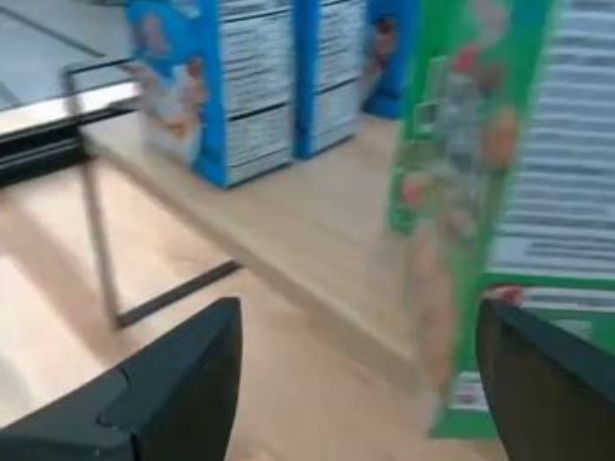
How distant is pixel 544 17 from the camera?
0.104 meters

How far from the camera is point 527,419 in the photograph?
85 mm

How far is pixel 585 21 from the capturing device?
101 millimetres

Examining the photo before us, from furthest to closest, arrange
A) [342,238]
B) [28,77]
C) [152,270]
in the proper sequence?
[28,77] → [152,270] → [342,238]

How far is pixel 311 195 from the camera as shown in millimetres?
257

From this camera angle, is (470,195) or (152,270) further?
(152,270)

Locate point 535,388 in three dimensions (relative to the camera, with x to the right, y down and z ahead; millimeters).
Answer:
(34, 24, 83)

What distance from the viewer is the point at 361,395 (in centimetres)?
34.9

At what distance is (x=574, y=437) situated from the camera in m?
0.073

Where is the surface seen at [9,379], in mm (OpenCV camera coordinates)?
(-186, 93, 345)

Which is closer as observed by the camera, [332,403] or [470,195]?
[470,195]

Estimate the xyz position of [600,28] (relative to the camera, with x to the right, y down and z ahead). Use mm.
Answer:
(54, -37, 101)

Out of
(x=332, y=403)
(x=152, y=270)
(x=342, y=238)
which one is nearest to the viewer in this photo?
(x=342, y=238)

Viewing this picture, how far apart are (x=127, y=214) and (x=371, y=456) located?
0.312m

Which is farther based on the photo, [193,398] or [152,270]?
[152,270]

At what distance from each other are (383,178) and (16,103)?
9.296ft

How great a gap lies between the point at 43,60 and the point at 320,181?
11.100 ft

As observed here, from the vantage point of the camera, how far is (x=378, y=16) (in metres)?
0.307

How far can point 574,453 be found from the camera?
7.3 centimetres

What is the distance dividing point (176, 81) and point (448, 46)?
13.0 cm

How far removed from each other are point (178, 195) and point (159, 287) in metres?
0.186

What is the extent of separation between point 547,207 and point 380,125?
215 millimetres

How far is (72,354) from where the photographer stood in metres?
0.365
